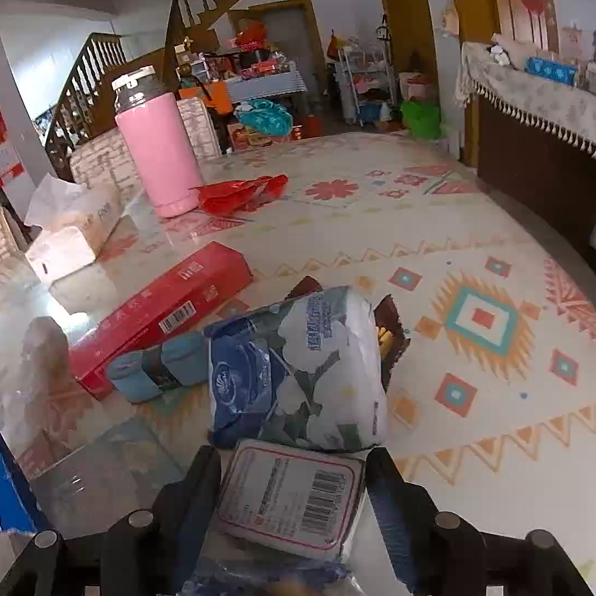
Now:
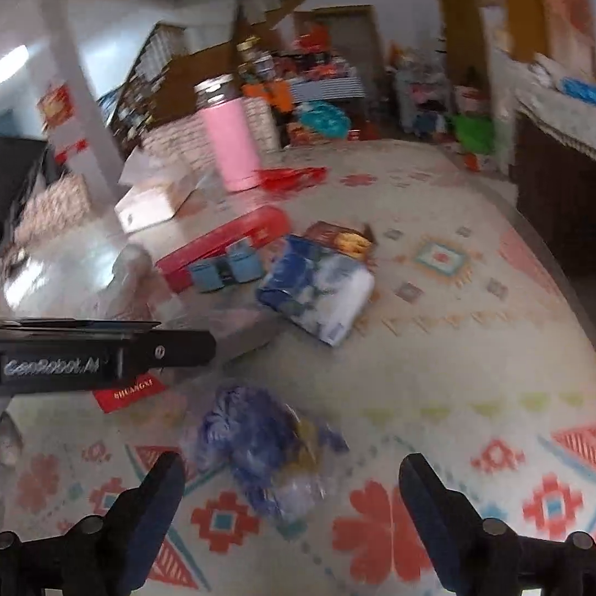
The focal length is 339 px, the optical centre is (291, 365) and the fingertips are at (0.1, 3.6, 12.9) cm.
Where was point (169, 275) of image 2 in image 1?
[82, 381]
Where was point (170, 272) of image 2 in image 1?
[84, 375]
